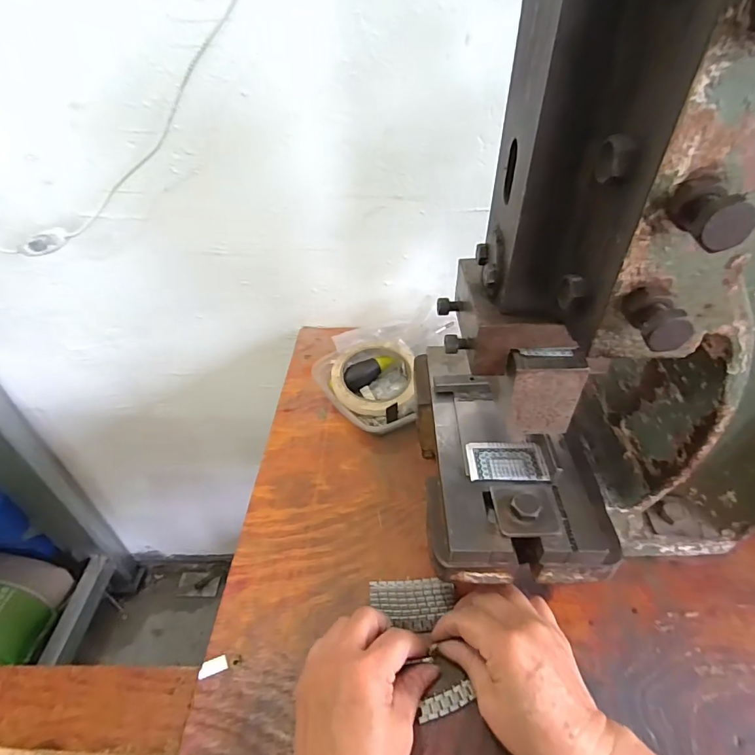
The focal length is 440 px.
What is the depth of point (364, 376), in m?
0.50
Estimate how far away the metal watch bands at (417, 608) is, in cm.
35.2
